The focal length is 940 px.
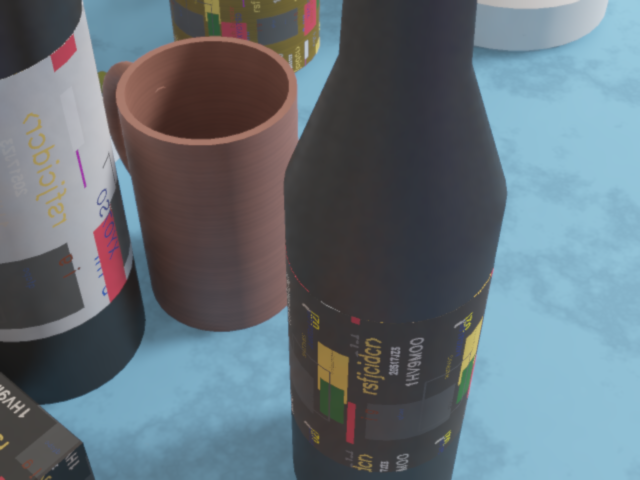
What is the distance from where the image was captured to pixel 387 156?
0.720 ft

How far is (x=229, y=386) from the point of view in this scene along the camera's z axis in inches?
14.68

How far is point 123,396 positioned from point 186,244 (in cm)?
6.7

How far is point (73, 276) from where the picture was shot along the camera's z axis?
327 mm

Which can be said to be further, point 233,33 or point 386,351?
point 233,33

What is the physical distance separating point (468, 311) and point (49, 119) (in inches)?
5.40

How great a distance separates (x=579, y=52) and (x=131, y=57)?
10.05 inches

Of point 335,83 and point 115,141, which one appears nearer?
point 335,83

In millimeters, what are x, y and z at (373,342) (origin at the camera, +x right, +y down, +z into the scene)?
(14, 28, 254)

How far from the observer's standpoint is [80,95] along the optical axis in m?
0.293

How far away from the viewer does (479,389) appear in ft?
1.221

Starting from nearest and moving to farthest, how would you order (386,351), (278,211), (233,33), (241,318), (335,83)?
1. (335,83)
2. (386,351)
3. (278,211)
4. (241,318)
5. (233,33)

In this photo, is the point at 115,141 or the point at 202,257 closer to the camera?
the point at 202,257

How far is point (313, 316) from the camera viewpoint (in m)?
0.260

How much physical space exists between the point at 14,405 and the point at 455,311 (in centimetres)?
16.1

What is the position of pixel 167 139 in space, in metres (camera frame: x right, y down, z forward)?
(-0.052, -0.035, 0.322)

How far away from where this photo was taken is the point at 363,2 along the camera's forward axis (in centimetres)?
20.1

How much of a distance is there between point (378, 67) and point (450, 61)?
1.6 centimetres

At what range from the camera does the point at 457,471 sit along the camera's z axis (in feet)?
1.137

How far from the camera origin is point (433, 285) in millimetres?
239

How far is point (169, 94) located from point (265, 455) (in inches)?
5.76

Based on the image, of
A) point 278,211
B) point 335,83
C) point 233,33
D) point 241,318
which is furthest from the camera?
point 233,33

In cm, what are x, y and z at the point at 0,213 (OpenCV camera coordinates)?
(-10.0, -0.8, 29.4)
